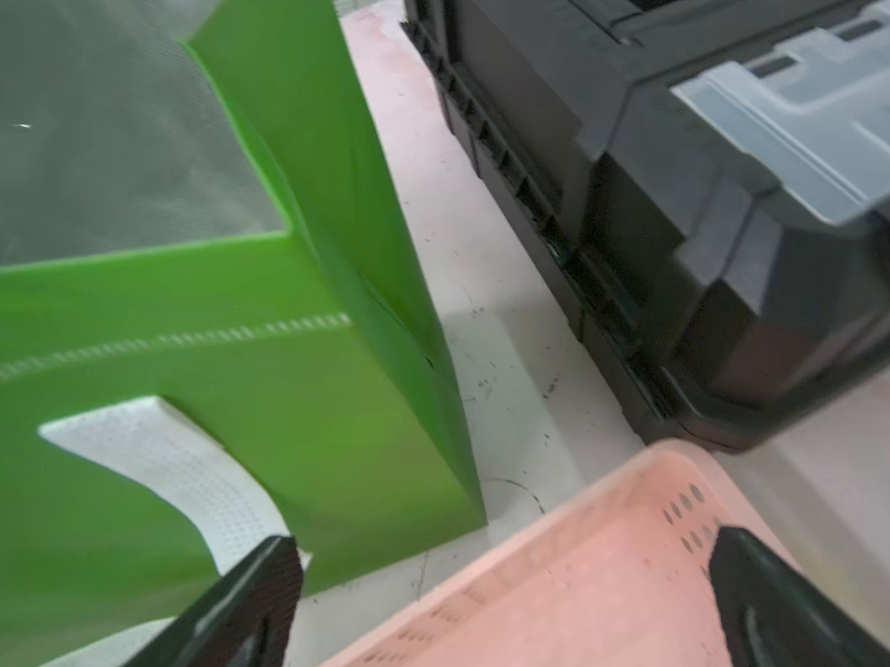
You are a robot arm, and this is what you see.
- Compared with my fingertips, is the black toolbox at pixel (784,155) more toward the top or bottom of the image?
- The black toolbox at pixel (784,155) is nearer the top of the image than the fingertips.
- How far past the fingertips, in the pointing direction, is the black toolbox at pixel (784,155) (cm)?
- About 9.5 cm.
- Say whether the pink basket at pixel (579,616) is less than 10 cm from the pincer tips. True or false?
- false
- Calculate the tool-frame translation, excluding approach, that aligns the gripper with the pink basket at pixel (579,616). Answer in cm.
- You'd move 4.1 cm right and 16.1 cm down.
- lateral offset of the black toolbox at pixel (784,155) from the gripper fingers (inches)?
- 3.8 in right or so.
